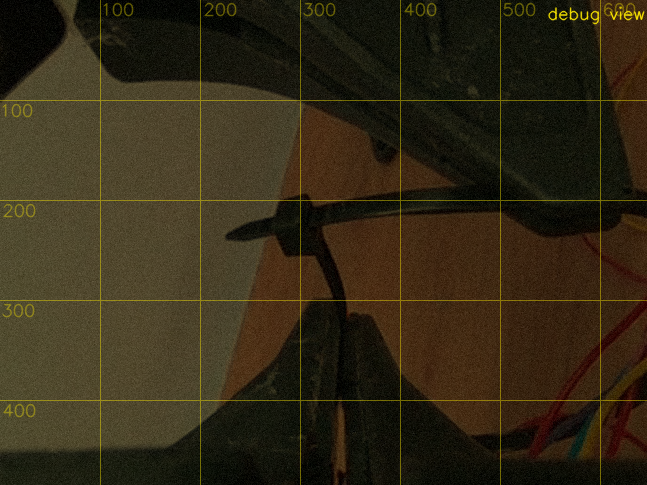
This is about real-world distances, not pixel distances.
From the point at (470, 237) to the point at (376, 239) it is 0.092 metres.
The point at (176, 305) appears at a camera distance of 0.595 metres.
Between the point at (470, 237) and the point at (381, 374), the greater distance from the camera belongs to the point at (470, 237).
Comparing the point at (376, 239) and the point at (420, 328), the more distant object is the point at (376, 239).
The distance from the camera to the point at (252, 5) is 0.127 metres.
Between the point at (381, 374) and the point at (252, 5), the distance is 0.067 metres.
